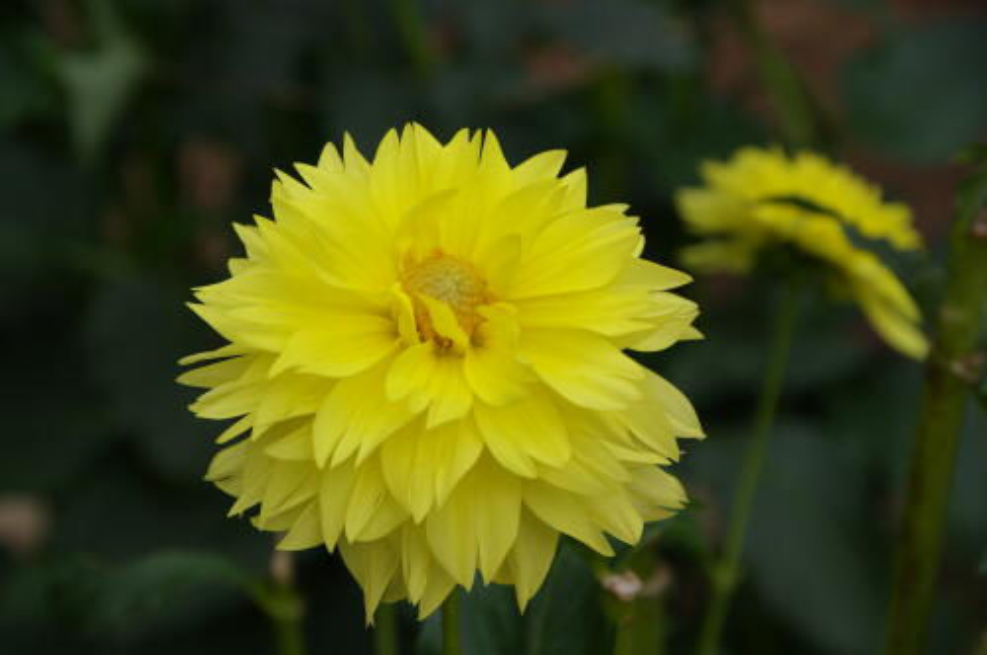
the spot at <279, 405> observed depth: 42 centimetres.
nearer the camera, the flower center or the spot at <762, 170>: The flower center.
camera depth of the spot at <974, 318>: 52 centimetres.
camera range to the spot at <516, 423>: 42 centimetres.
